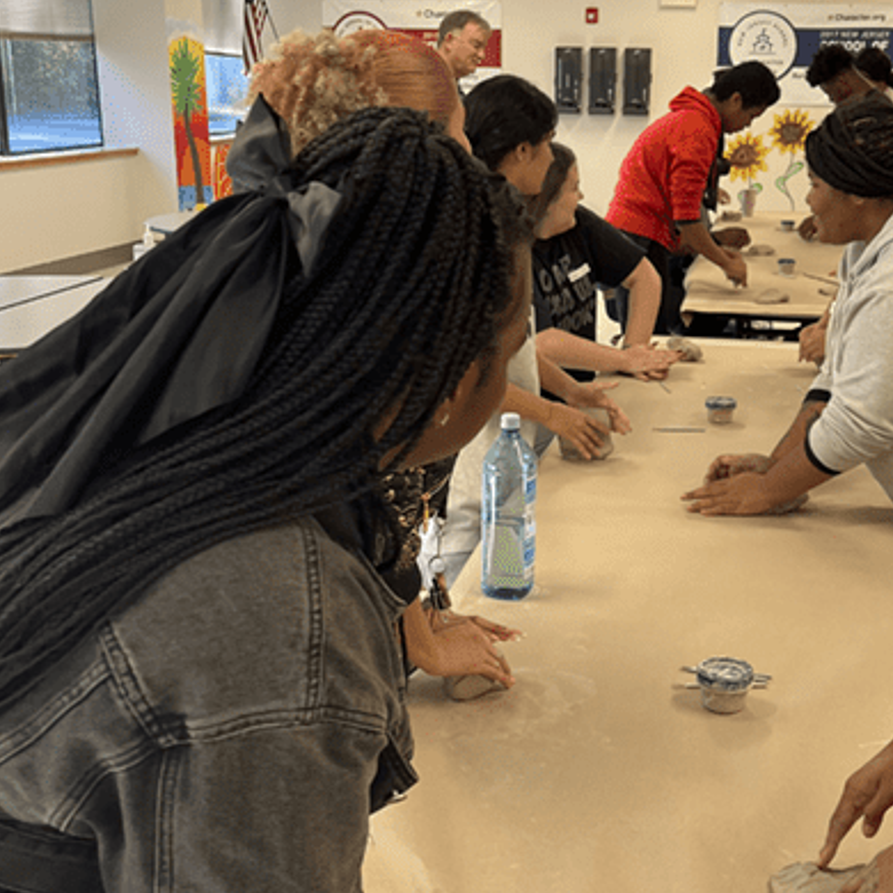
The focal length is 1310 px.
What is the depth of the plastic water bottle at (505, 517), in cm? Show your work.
Edges: (512, 413), (506, 599)
True span ≈ 26.0 cm
Span in pixels = √((512 − 506)² + (599 − 413)²) = 186 px
Depth = focal length × true span ÷ span in pixels = 1310 × 26.0 ÷ 186 = 183.1 cm
